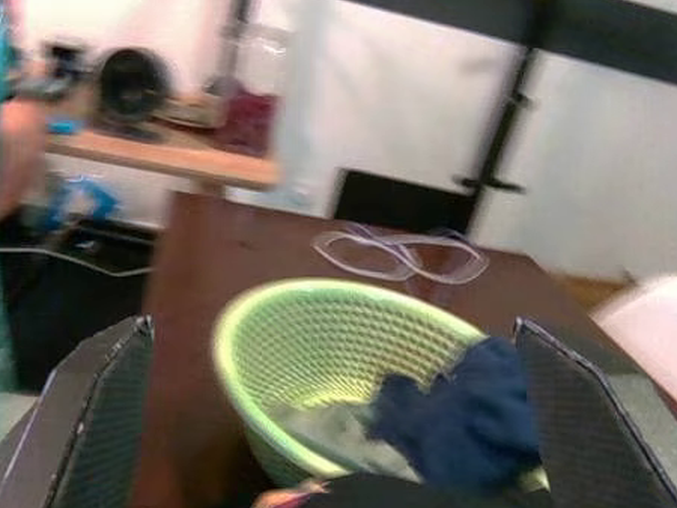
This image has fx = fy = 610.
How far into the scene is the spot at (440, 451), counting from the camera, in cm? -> 45 cm
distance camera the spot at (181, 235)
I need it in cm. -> 88 cm
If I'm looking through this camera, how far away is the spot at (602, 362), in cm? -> 9 cm
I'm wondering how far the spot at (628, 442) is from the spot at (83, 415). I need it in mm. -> 70 mm
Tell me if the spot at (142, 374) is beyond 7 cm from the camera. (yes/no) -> yes
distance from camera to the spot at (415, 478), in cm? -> 44 cm
